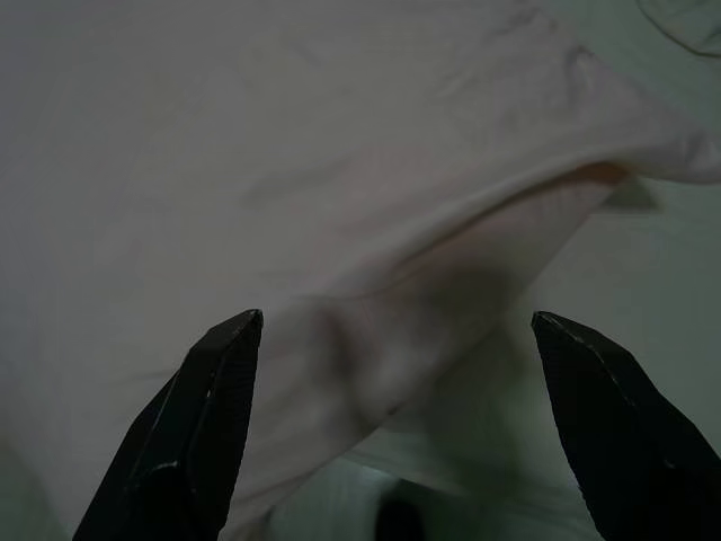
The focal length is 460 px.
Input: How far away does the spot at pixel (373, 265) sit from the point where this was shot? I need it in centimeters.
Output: 18.3 cm.
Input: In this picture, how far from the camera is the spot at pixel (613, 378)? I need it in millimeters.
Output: 80 mm.
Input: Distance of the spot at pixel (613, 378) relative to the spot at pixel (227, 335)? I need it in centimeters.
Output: 7.4 cm.
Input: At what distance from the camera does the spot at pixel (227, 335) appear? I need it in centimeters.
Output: 9.4 cm.
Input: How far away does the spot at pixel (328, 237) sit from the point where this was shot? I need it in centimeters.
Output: 18.6 cm.
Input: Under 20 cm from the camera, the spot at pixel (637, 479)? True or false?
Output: True.
